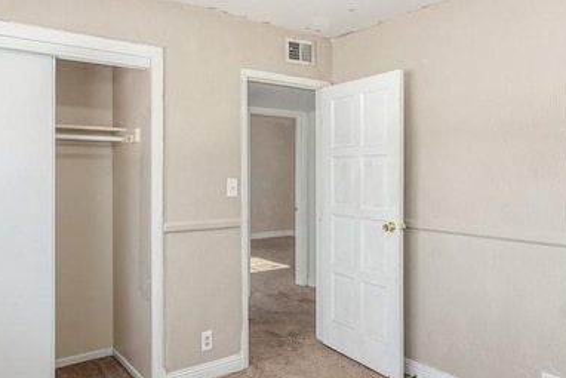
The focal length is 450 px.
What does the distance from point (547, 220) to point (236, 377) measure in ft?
6.65

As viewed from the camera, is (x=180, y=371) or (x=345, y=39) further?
(x=345, y=39)

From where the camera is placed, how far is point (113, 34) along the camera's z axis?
8.06 feet

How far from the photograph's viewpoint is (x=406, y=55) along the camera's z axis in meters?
3.13

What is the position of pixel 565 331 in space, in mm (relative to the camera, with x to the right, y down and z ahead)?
(1387, 705, 2473)

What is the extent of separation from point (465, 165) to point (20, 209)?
2.53m

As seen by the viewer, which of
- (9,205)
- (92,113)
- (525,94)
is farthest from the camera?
(92,113)

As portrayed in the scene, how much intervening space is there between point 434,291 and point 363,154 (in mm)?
983

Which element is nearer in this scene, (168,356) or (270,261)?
(168,356)

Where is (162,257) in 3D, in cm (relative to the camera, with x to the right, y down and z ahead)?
(-74, 41, 269)

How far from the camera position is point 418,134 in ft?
10.1

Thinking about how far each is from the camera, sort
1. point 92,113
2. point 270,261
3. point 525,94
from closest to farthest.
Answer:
point 525,94 → point 92,113 → point 270,261

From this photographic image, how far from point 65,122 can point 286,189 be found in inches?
265

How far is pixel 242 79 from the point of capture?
3.03 metres

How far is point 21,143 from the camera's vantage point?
86.0 inches

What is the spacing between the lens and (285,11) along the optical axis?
294 centimetres

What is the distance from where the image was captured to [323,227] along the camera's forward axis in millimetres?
3583

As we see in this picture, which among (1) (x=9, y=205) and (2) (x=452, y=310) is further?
(2) (x=452, y=310)

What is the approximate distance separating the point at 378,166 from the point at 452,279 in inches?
32.3

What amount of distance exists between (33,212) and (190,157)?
3.19 feet

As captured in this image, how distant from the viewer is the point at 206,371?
2907 millimetres

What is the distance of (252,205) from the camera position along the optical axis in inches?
349

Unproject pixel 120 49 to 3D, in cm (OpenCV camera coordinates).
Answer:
(-94, -80, 248)
